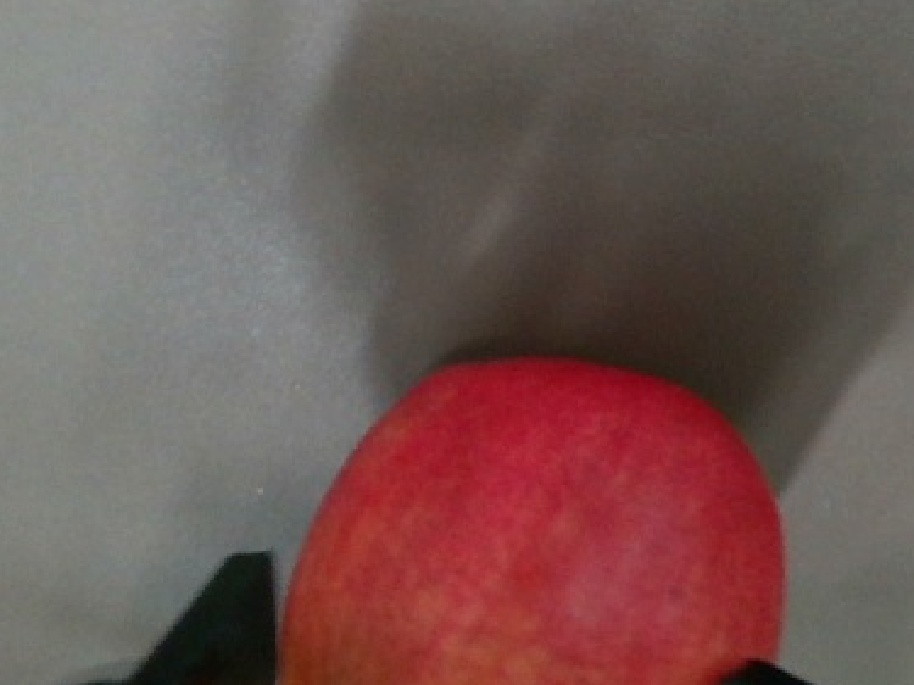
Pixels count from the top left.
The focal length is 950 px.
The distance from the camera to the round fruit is 11.5 cm.
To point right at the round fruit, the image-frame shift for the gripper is up.
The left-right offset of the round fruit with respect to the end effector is 0.5 cm to the right.
